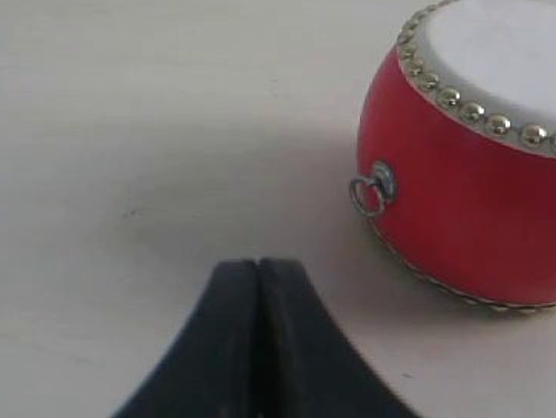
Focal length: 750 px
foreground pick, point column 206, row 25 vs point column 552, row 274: point column 552, row 274
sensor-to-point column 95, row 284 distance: 34.0 centimetres
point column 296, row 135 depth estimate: 43.9 centimetres
